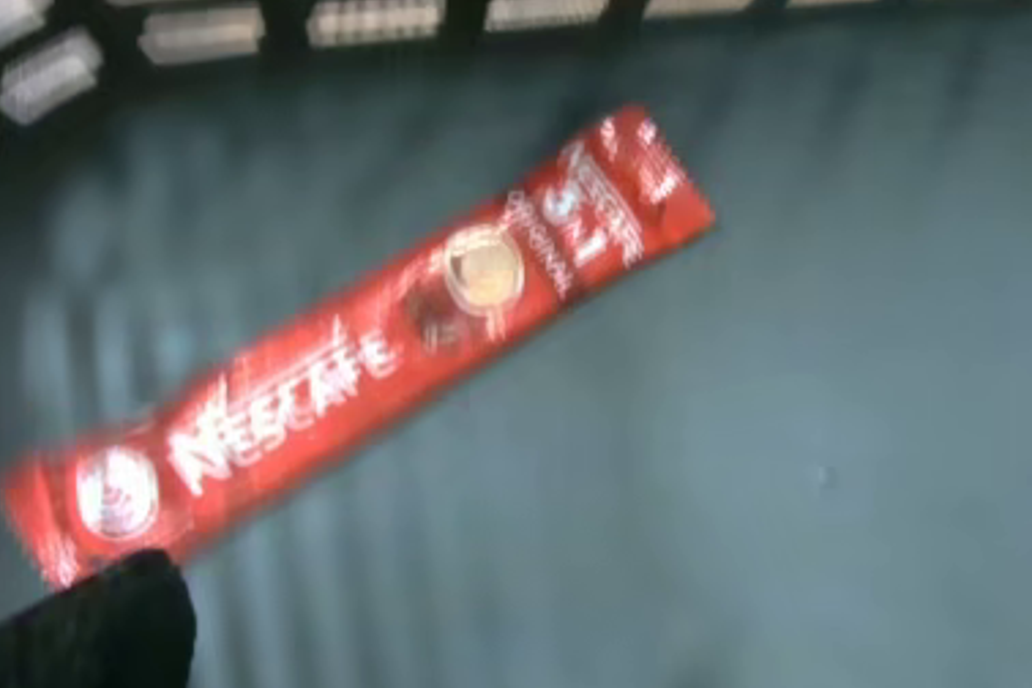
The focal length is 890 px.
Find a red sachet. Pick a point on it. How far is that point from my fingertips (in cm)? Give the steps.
Where the fingertips would meet: at (637, 597), depth ≈ 9.5 cm
Red sachet: at (167, 476), depth ≈ 17.3 cm
Forward = object depth − fingertip depth = 17.3 − 9.5 = 7.8 cm
Right of the fingertips ≈ -9.3 cm
Down from the fingertips ≈ 0.4 cm
Straight-line distance = √(forward² + right² + down²) = √(7.8² + (-9.3)² + 0.4²) = 12.1 cm
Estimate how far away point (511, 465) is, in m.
0.200
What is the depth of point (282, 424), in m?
0.180
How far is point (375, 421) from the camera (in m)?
0.186
